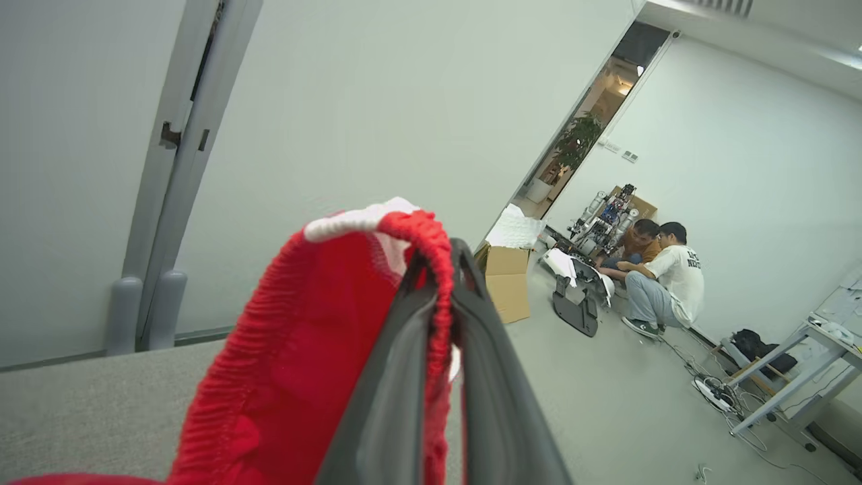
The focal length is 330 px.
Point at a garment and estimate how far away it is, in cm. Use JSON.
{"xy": [650, 302], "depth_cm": 204.5}
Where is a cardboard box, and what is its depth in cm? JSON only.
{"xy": [501, 261], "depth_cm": 137.9}
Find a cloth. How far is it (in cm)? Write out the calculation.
Position in the image: (675, 267)
Opposite edges: (664, 249), (700, 309)
Size in pixels = √((700 − 664)² + (309 − 249)²) = 70 px
Physical size ≈ 42.7 cm
Depth = focal length × physical size ÷ size in pixels = 330 × 42.7 ÷ 70 = 201.3 cm
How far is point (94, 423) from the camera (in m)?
0.234
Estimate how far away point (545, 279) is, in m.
2.156
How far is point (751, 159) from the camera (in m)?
2.647
